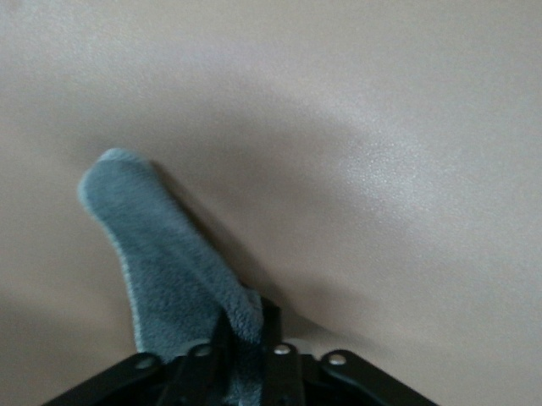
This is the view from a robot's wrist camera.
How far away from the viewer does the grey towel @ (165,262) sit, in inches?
Depth: 5.5 in.
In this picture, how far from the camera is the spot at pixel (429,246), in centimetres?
Around 14.1 cm.
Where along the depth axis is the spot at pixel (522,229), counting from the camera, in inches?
Somewhere near 5.4 in.
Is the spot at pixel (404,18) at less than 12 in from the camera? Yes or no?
Yes.
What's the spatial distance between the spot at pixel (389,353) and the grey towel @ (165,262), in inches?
I get 4.3 in.
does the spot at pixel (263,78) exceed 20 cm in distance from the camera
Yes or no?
No.
